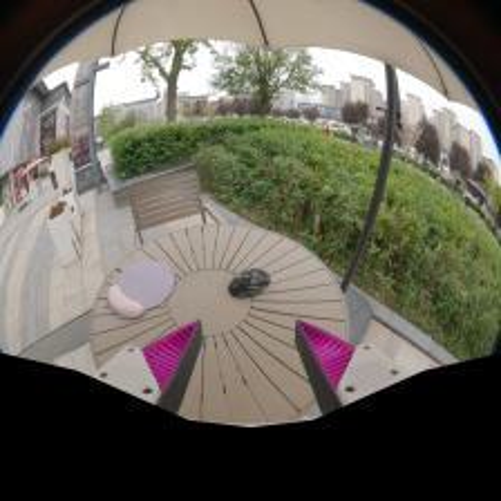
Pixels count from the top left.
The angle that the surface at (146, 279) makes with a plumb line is 89 degrees.
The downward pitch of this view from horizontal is 39 degrees.
